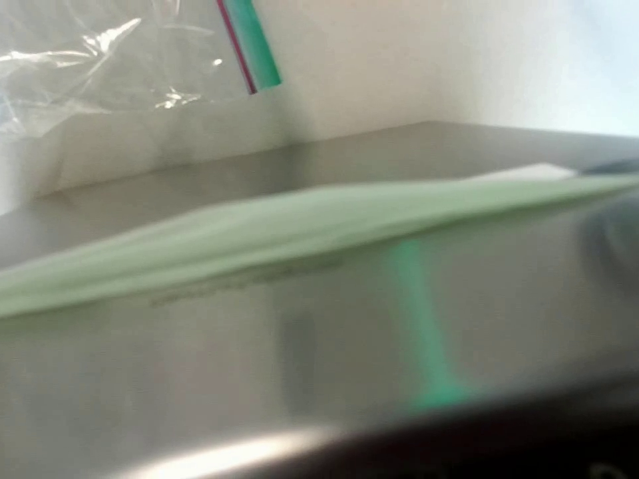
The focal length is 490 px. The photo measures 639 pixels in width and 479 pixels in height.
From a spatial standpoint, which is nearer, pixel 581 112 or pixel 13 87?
pixel 13 87

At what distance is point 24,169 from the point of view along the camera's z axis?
0.725 feet

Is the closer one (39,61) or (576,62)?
(39,61)

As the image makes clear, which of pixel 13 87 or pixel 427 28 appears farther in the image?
pixel 427 28

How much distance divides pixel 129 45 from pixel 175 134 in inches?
1.66

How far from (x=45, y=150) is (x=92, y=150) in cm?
2.0

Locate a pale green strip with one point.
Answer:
(275,229)

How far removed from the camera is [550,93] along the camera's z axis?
0.824 feet

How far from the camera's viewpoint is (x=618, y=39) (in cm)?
24.8

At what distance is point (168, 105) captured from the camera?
0.208 meters

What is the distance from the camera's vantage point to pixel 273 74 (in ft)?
0.690

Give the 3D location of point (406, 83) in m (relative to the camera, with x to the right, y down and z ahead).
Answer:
(0.042, -0.076, 0.239)

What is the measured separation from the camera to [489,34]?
0.239 meters

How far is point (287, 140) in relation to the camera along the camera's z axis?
9.36 inches

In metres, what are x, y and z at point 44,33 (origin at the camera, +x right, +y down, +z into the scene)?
(-0.116, -0.087, 0.203)

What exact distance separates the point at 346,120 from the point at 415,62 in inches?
1.68

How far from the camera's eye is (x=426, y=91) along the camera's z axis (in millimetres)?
242

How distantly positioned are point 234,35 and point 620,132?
0.669ft
